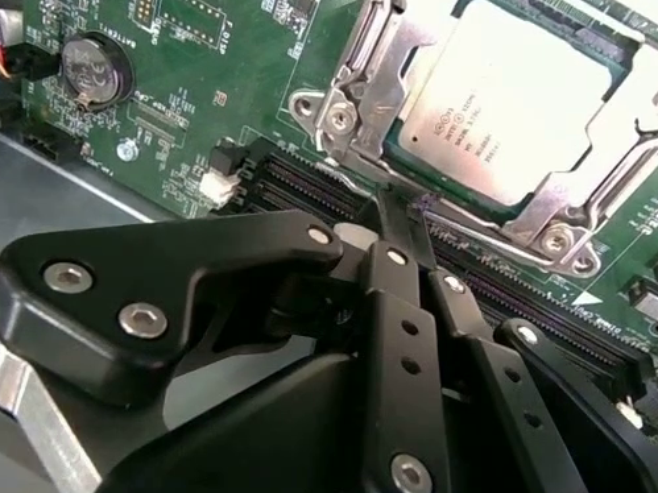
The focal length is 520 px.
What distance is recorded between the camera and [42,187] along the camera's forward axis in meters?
0.18

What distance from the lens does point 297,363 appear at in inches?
3.35

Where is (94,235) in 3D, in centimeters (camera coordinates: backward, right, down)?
(-8.2, -3.6, -0.2)

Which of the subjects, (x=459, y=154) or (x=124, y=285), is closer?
(x=124, y=285)

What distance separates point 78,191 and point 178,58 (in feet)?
0.21

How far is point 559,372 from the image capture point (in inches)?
4.10

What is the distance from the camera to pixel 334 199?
16.2 cm

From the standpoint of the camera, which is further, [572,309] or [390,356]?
[572,309]

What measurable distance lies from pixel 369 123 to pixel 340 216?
33 mm

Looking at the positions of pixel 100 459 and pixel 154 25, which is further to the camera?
pixel 154 25

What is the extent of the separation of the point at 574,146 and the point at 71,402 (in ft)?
0.40

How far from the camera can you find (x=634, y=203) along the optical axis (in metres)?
0.14

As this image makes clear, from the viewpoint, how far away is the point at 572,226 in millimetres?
140

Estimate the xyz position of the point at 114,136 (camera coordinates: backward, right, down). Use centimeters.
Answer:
(-18.5, -7.5, -3.8)

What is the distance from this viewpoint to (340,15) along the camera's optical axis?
0.450 feet

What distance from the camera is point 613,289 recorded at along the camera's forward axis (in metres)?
0.15

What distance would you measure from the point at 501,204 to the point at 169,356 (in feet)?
0.34
